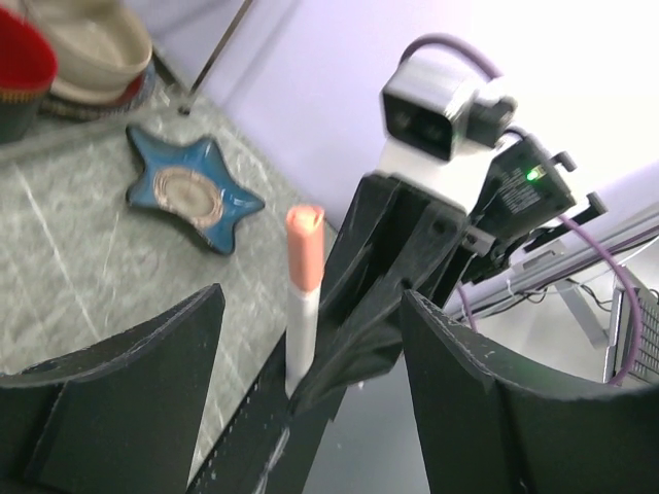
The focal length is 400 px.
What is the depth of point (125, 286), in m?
0.45
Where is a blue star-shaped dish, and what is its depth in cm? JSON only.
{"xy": [198, 160], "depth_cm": 61.3}
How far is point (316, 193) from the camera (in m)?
0.85
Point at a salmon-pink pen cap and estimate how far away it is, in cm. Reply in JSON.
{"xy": [305, 228], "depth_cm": 12.9}
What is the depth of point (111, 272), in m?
0.45
